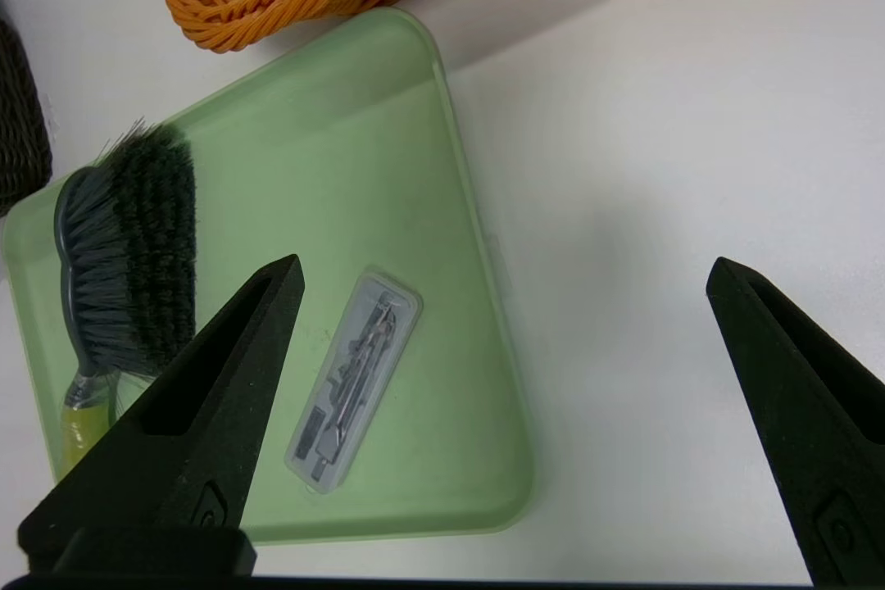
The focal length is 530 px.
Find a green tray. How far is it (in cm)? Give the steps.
Position in the image: (331, 170)
Endpoints: (292, 53), (397, 535)
Apparent size = √((397 - 292)² + (535 - 53)²) = 493 px
True size ≈ 27.4 cm
Depth = focal length · true size / apparent size = 530 · 27.4 / 493 = 29.5 cm
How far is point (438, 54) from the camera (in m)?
0.27
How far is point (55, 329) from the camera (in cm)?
40.2
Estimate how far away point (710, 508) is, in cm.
23.1
